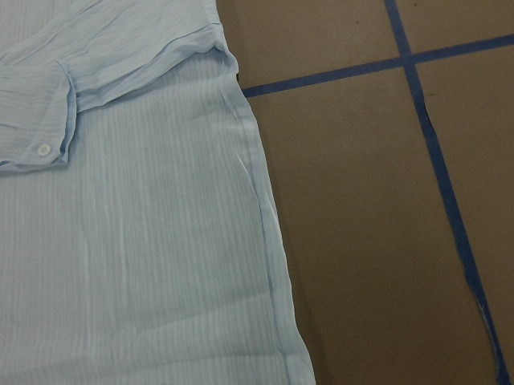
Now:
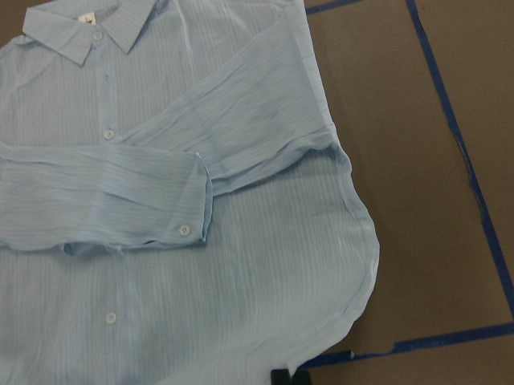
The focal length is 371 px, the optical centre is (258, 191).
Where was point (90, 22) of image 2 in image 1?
out of view
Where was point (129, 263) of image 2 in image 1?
out of view
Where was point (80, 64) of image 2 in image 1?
out of view
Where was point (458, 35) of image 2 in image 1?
[483, 136]
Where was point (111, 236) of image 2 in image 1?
out of view
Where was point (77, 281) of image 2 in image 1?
out of view
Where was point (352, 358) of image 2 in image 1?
out of view
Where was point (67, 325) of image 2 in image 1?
out of view
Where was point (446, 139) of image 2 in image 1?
[462, 298]
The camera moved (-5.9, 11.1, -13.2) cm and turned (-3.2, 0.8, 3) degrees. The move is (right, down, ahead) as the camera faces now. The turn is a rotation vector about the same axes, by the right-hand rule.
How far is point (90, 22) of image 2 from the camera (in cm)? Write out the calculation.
In image 1: out of view, so can't triangulate
Depth ≈ 51.7 cm
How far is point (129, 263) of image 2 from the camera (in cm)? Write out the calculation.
In image 1: out of view, so can't triangulate
Depth ≈ 41.6 cm
